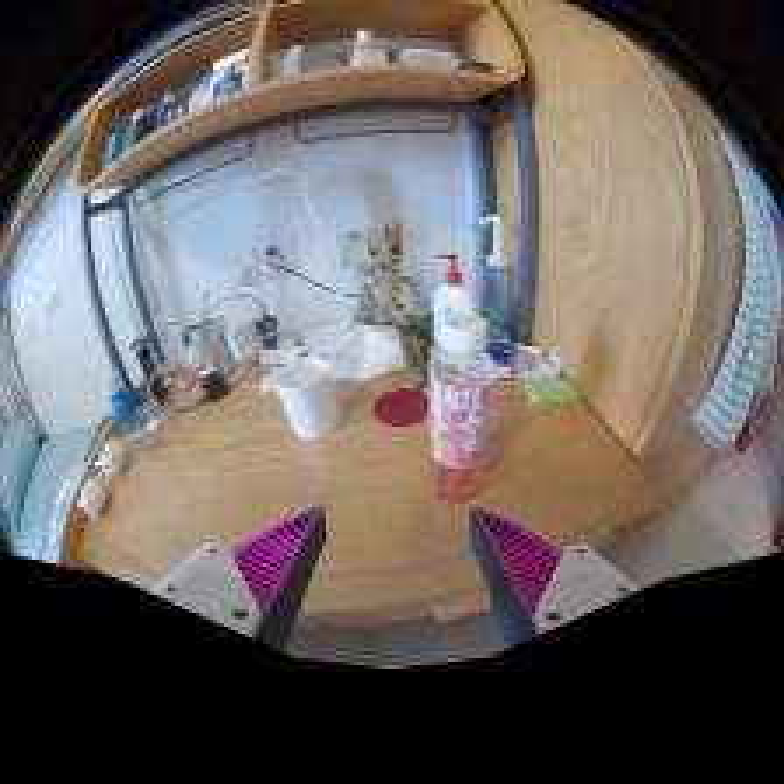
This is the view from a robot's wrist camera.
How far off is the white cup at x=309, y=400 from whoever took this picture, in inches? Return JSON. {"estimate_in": 14.8}
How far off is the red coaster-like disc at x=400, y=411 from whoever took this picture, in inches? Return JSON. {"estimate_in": 17.7}
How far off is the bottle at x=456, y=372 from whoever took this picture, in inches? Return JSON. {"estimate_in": 8.9}
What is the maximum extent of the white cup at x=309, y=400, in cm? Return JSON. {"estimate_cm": 11.9}
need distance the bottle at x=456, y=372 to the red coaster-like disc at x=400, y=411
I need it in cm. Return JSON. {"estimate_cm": 22.9}
